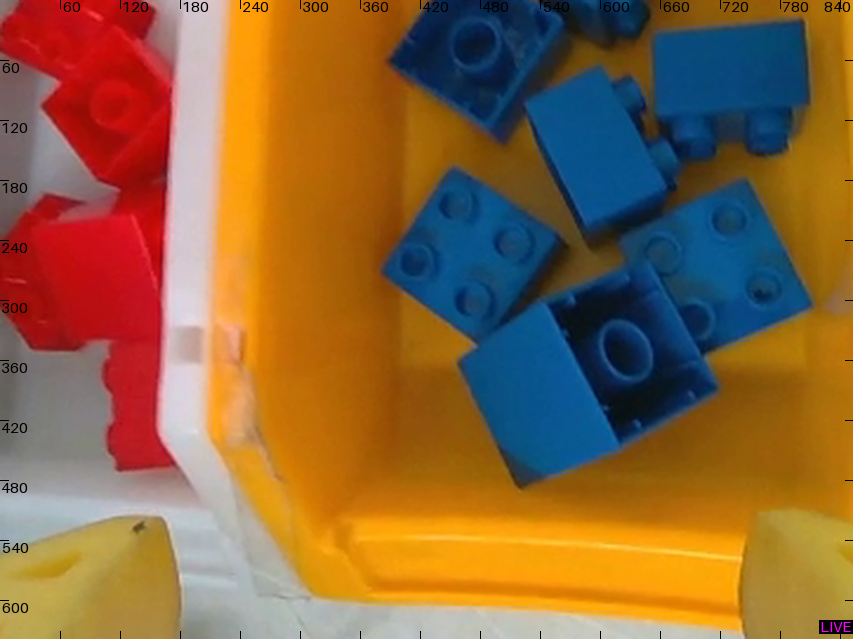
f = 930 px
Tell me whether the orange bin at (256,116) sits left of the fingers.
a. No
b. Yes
b
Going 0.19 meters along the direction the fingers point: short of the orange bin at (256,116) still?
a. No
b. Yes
a
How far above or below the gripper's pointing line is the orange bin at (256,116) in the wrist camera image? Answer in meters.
0.012 meters up
